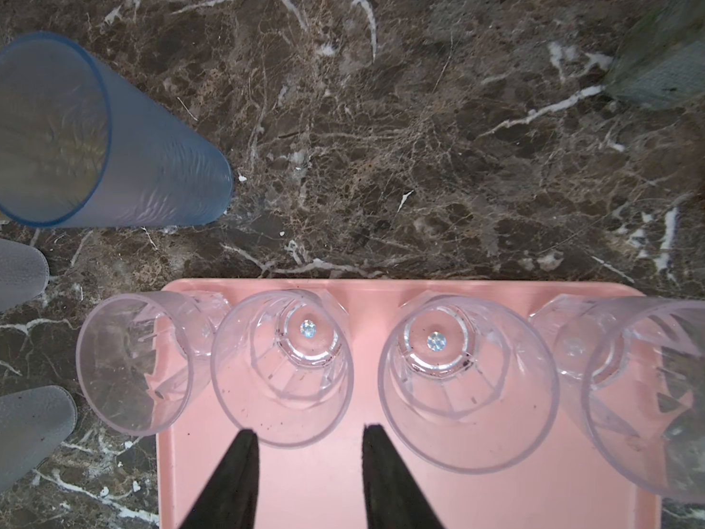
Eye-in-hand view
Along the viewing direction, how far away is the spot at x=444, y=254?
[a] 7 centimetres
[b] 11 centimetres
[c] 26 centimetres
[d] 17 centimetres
[c] 26 centimetres
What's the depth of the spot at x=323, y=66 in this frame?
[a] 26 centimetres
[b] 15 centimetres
[a] 26 centimetres
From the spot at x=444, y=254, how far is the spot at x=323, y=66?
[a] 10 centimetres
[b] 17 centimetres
[b] 17 centimetres
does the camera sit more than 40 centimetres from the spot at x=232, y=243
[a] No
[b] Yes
[a] No
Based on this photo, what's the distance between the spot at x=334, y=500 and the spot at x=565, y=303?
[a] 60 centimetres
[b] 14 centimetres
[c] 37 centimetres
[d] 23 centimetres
[d] 23 centimetres
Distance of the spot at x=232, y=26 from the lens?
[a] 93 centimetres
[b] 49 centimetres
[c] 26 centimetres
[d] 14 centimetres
[c] 26 centimetres
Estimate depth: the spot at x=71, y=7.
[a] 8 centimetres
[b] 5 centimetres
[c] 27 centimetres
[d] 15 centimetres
[c] 27 centimetres
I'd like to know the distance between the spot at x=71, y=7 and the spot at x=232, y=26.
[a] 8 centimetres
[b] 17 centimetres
[b] 17 centimetres
